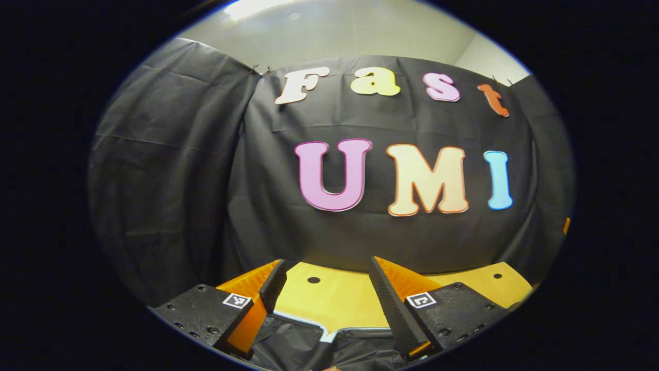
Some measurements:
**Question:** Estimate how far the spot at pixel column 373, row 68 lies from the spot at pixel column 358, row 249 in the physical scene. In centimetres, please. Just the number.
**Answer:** 91.8

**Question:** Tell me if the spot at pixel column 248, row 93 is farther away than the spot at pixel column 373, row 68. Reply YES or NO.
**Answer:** YES

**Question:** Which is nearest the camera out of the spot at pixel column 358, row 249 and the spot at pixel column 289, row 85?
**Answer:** spot at pixel column 358, row 249

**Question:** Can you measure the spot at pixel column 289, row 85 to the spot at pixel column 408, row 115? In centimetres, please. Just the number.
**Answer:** 62.9

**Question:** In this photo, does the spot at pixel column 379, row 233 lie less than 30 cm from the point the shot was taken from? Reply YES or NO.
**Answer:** NO

